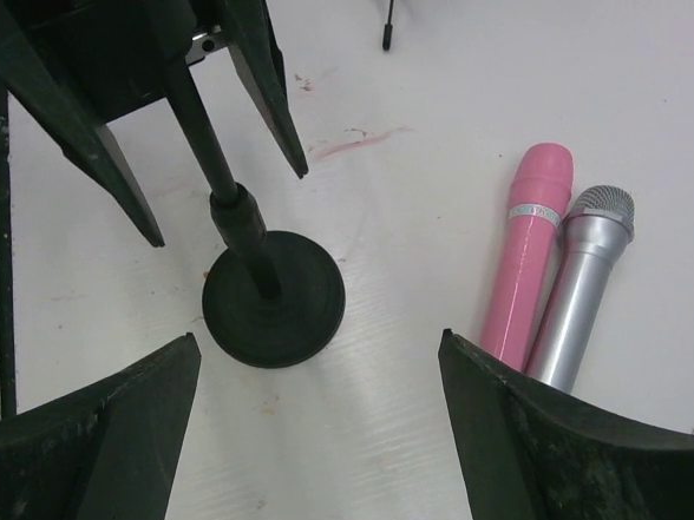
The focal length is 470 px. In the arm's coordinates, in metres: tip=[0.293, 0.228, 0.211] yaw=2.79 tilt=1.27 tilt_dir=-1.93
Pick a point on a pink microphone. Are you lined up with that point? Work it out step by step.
Pink microphone: at (542, 183)
Where the gripper would land if lowered straight down: (329, 420)
Gap right in the picture ≈ 0.165 m
Gap up in the picture ≈ 0.167 m
Picture right, in the arm's axes = (cos(yaw), sin(yaw)) = (cos(2.79), sin(2.79)) = (-0.939, 0.344)
Picture up, in the arm's axes = (-sin(yaw), cos(yaw)) = (-0.344, -0.939)
Move = gap right × picture right + gap up × picture up = 0.165 × (-0.939, 0.344) + 0.167 × (-0.344, -0.939) = (-0.212, -0.100) m
Goal = tip + move = (0.293, 0.228) + (-0.212, -0.100) = (0.081, 0.128) m
Distance to move = √((-0.212)² + (-0.100)²) = 0.234 m
Lined up (within 0.02 m)? 0.234 ≥ 0.02, so no
